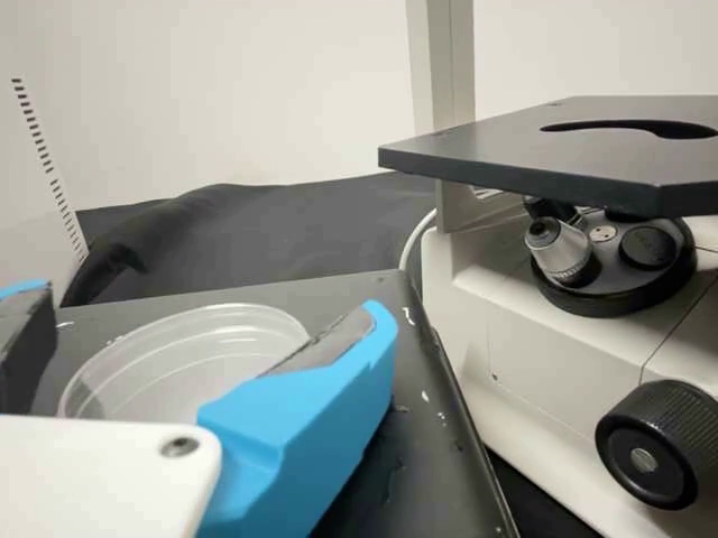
What distance is the spot at (192, 56) from the camera at? In mm, please. Answer in JSON.
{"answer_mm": 1027}
What distance is the spot at (540, 367) from the camera at? In mm, please. Answer in JSON.
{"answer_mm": 267}
What distance is the spot at (596, 303) from the camera at? In mm, please. Answer in JSON.
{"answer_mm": 239}
What distance is the spot at (215, 82) from the camera at? In mm, please. Answer in JSON.
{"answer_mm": 1045}
What distance is the spot at (30, 122) from the camera at? In mm, please. Answer in JSON.
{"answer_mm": 560}
What distance is the spot at (183, 147) from the camera at? In mm, please. Answer in JSON.
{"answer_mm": 1110}
Where along the depth axis is the spot at (482, 58), counting from the camera? In mm, please. Answer in JSON.
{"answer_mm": 959}
